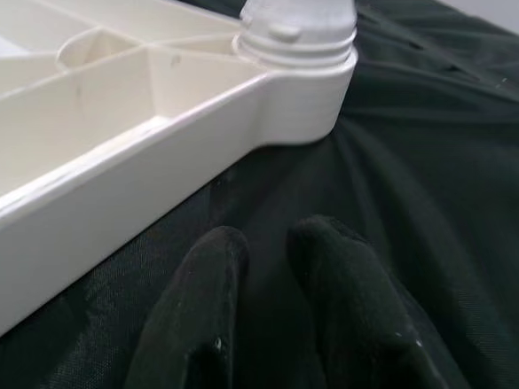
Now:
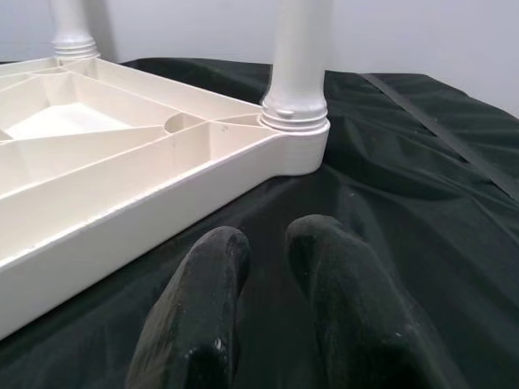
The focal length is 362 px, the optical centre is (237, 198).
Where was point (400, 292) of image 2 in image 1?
on the gripper
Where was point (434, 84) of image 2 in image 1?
out of view
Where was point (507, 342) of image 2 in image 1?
out of view
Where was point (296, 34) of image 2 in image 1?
out of view
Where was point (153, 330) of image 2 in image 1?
on the gripper
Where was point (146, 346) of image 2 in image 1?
on the gripper
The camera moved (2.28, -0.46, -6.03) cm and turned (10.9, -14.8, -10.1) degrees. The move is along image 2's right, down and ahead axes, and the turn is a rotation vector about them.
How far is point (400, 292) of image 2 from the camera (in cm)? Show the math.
In image 1: it moves with the camera, so can't triangulate
Depth ≈ 6.3 cm
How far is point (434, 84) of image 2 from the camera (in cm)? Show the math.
In image 1: out of view, so can't triangulate
Depth ≈ 48.6 cm
